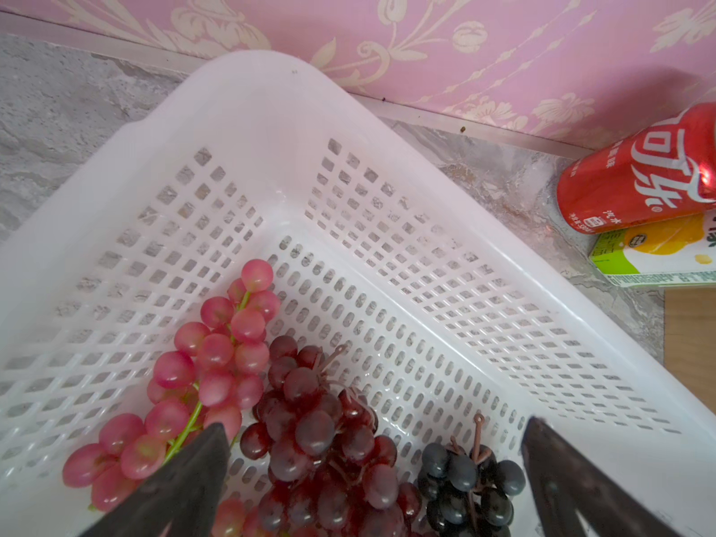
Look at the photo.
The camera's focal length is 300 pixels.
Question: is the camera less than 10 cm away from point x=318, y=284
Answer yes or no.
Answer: No.

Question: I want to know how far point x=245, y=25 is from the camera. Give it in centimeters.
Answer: 20.8 cm.

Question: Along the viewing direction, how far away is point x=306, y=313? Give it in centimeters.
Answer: 21.9 cm.

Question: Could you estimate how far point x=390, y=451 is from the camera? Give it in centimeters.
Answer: 17.5 cm.

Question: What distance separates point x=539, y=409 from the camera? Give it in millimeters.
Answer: 242 mm.

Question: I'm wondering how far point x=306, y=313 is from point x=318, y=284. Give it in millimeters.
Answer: 21 mm.

